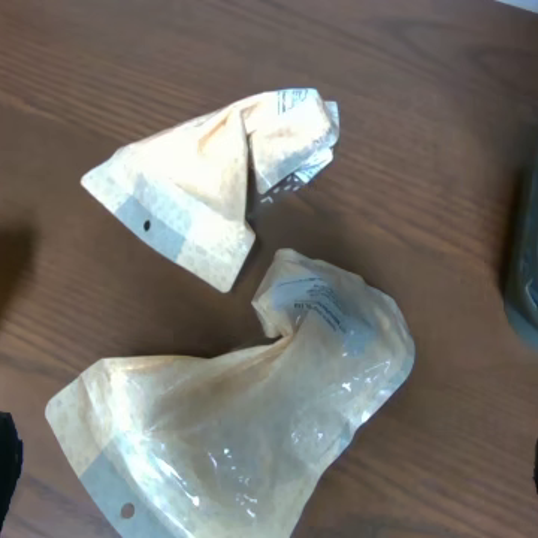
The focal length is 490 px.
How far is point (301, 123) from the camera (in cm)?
37.2
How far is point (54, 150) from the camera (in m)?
0.39
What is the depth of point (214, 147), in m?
0.35
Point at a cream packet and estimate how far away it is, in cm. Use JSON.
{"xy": [203, 441], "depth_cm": 26.0}
